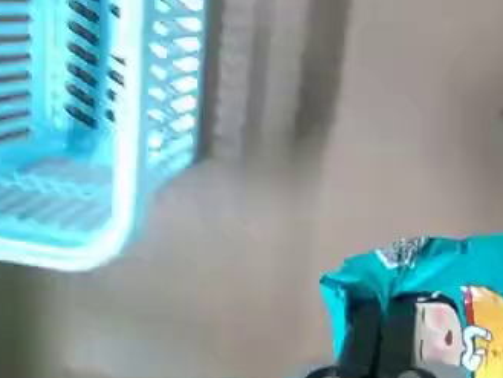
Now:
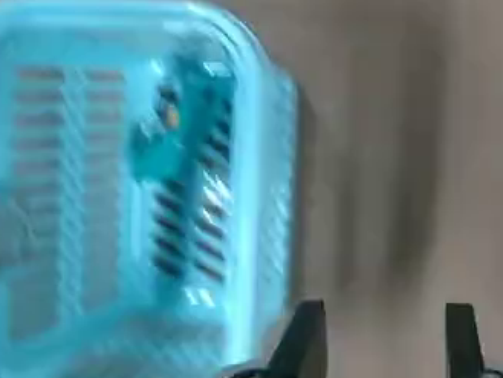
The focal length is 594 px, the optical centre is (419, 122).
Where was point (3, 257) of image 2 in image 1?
out of view
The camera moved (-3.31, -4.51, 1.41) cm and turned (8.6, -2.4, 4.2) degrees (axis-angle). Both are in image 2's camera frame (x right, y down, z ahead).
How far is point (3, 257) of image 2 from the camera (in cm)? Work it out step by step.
In image 1: out of view, so can't triangulate
Estimated depth ≈ 49.9 cm
